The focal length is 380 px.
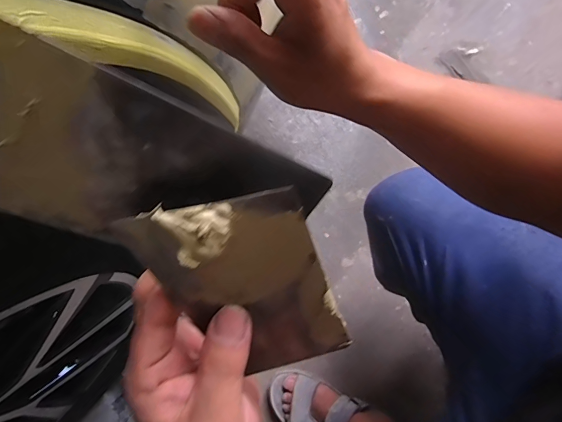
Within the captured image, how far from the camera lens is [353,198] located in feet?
2.592

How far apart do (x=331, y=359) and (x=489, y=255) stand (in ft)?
1.298

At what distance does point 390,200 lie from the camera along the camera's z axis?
1.659ft

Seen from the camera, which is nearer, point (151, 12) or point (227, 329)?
point (227, 329)

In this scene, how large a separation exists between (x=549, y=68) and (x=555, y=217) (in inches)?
27.83

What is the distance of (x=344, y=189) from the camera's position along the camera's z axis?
0.790 meters

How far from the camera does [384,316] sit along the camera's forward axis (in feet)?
2.439

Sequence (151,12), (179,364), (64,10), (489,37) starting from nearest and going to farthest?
1. (64,10)
2. (179,364)
3. (151,12)
4. (489,37)

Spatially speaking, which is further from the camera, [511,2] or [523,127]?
[511,2]

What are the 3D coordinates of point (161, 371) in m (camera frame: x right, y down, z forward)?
(-0.059, 0.079, 0.189)

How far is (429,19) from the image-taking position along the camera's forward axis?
0.882 m

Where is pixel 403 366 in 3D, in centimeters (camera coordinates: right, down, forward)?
(22.6, 28.8, 70.9)

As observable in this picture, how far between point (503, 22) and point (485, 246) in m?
0.698

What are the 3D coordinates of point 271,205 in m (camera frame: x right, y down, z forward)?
(-0.004, -0.002, 0.157)

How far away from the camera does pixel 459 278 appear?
43.4cm

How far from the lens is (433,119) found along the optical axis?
10.67 inches

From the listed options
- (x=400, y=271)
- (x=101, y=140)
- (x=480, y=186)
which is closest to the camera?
(x=101, y=140)

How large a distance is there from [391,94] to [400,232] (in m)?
0.269

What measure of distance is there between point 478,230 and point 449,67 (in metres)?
0.552

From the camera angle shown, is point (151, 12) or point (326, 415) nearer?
point (151, 12)

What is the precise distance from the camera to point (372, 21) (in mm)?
867

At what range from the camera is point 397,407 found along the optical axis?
674 millimetres

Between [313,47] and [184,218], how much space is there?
0.128 meters
